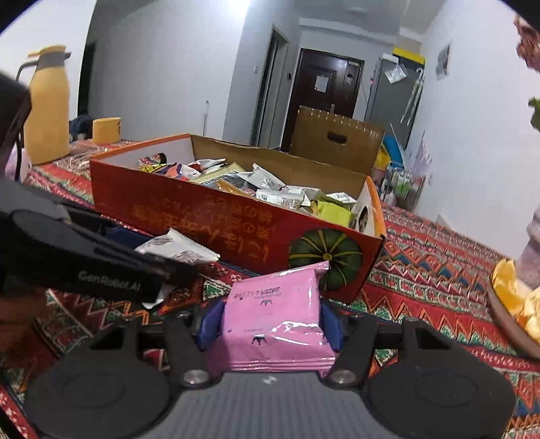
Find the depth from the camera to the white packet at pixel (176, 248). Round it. Depth: 20 cm.
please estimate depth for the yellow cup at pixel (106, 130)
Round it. I'd say 57 cm.
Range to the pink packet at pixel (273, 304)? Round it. That's 13 cm.
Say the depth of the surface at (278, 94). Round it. Approximately 365 cm.
